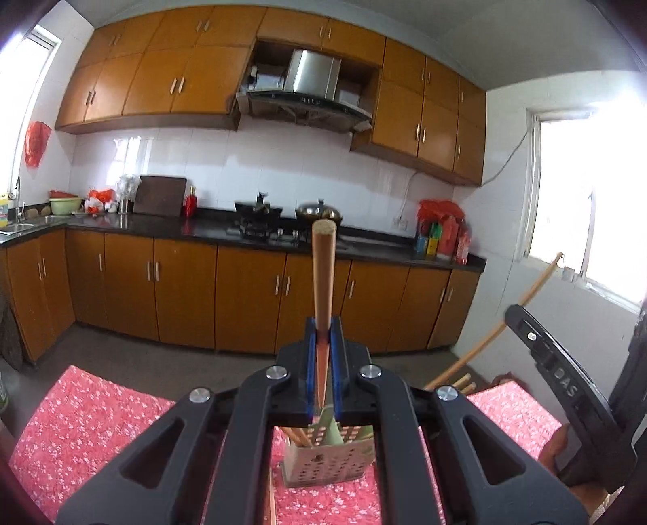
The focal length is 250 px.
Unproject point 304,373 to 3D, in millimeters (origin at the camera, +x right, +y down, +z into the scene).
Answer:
(-6, 38, 79)

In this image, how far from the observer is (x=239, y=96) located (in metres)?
1.20

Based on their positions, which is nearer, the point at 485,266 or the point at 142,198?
the point at 142,198

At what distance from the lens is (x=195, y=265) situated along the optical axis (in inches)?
49.23

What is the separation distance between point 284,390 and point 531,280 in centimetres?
193.7

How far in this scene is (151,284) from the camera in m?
1.21

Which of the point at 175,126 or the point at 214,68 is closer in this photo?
the point at 214,68

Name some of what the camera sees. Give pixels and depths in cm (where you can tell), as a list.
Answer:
- red floral tablecloth [89, 412]
- loose chopstick [272, 505]
- wooden chopstick [324, 275]
- perforated utensil holder [324, 465]: 25.2 cm
- window [586, 222]

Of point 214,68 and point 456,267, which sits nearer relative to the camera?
point 214,68

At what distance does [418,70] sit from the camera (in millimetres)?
1406

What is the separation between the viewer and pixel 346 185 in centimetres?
192.7

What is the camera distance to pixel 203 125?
4.780ft

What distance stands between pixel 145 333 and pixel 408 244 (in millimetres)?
2218

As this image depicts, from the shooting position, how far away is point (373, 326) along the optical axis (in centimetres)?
164.0

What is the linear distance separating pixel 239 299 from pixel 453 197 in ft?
7.03

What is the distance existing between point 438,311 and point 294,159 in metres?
1.61

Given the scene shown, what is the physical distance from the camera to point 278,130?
168.7 centimetres

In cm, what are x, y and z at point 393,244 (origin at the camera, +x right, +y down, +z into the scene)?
(61.1, -16.3, 208.9)
